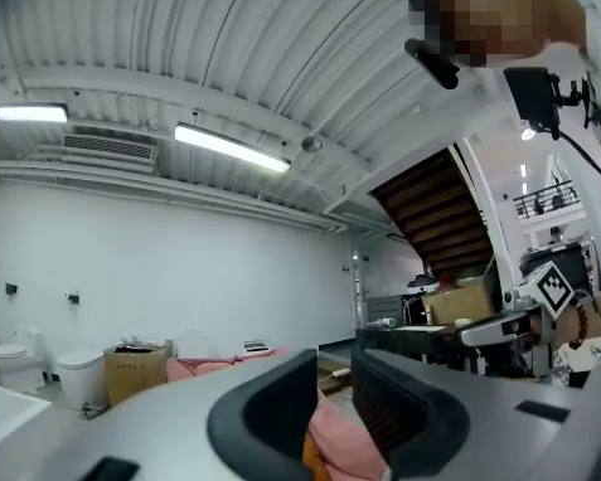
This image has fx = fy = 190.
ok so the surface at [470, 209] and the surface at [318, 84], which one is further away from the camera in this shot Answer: The surface at [470, 209].
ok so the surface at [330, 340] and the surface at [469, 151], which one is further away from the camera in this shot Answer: The surface at [330, 340].
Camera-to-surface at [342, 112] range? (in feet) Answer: 5.8 ft.
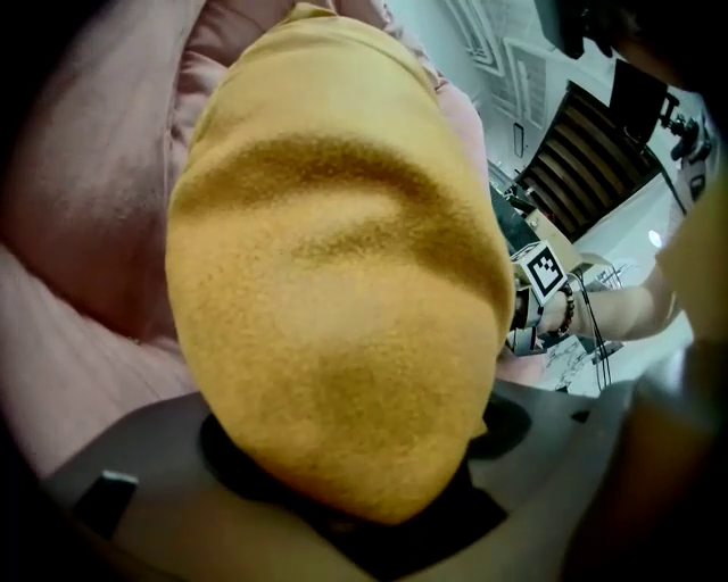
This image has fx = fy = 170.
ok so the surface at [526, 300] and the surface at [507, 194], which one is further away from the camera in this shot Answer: The surface at [507, 194].
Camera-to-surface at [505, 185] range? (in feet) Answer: 3.7 ft.
